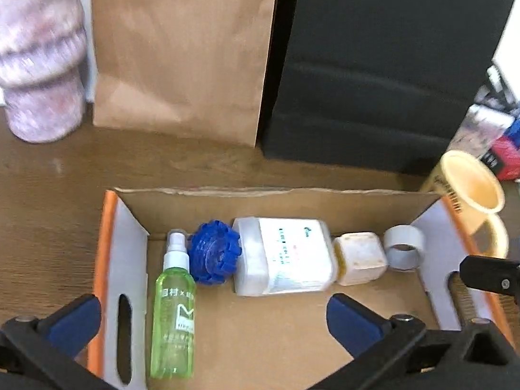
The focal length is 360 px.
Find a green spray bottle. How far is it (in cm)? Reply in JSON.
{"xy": [173, 311], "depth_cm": 26.0}
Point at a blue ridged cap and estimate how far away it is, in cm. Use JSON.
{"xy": [215, 252], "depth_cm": 29.2}
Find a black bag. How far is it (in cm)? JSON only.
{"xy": [384, 49], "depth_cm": 31.2}
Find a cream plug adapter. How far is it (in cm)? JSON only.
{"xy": [360, 259], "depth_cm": 30.5}
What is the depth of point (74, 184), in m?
0.37
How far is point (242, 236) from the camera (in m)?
0.29
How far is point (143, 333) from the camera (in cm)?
26.6
